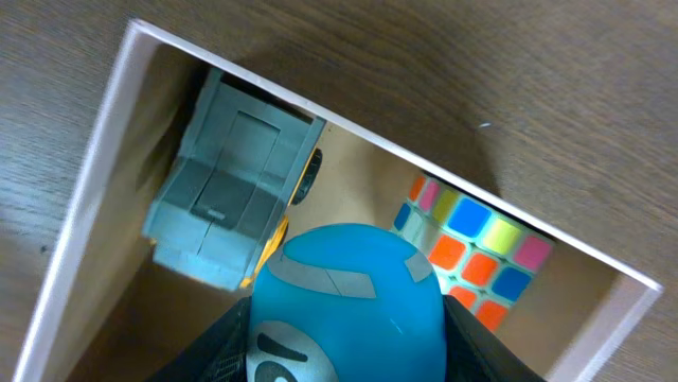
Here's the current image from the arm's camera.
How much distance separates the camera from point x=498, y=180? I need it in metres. 0.215 m
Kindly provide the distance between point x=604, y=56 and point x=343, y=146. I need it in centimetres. 16.2 cm
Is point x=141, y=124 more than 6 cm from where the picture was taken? yes
